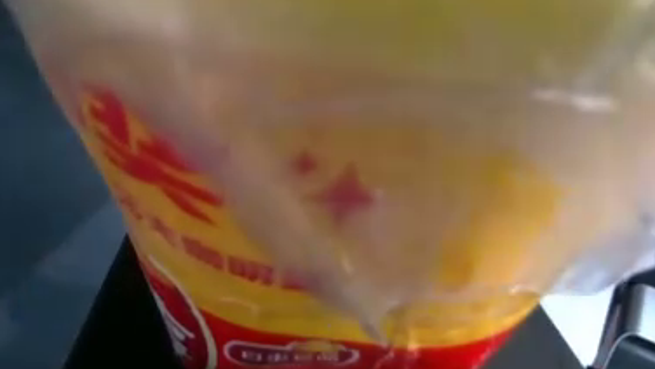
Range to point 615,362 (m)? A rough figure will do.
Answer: 0.51
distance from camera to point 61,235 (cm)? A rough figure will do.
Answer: 28
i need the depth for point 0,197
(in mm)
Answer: 285
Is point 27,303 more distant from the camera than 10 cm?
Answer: Yes
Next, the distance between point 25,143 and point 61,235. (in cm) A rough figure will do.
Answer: 7
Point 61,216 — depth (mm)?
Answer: 287
